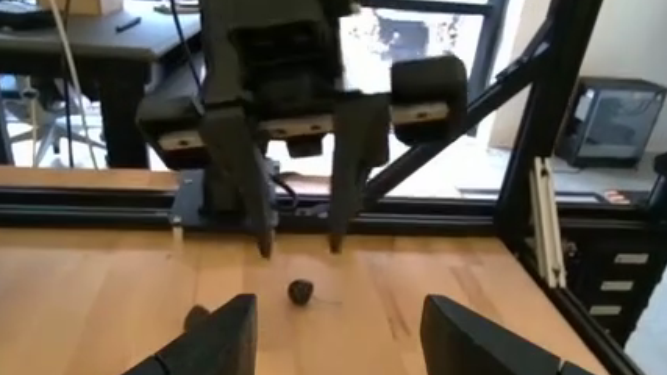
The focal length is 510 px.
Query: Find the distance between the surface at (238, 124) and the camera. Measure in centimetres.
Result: About 27 cm.
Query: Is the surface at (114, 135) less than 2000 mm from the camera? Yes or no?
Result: yes
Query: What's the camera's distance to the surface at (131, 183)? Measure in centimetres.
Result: Looks like 68 cm.
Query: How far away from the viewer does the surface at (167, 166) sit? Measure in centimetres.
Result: The surface at (167, 166) sits about 32 cm away.
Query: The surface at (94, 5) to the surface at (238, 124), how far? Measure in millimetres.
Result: Somewhere around 918 mm.
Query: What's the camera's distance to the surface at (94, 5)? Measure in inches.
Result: I'd say 40 in.
